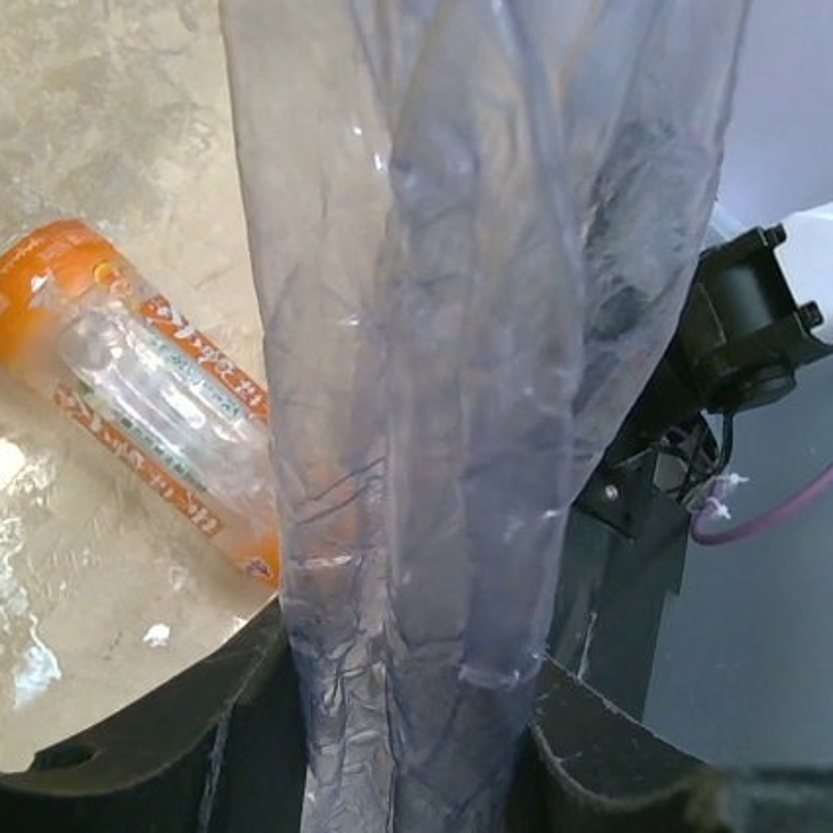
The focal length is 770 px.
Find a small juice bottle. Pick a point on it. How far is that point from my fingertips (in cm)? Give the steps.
Where the fingertips would meet: at (394, 604), depth ~ 14.8 cm
Small juice bottle: at (59, 309), depth ~ 28.1 cm
Forward = object depth - fingertip depth = 28.1 - 14.8 = 13.3 cm
Right of the fingertips ~ -13.1 cm
Down from the fingertips ~ -8.7 cm
Distance = sqrt(forward**2 + right**2 + down**2) = sqrt(13.3**2 + (-13.1)**2 + (-8.7)**2) = 20.6 cm
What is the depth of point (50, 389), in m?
0.298
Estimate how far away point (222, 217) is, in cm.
40.8
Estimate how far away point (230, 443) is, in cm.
30.1
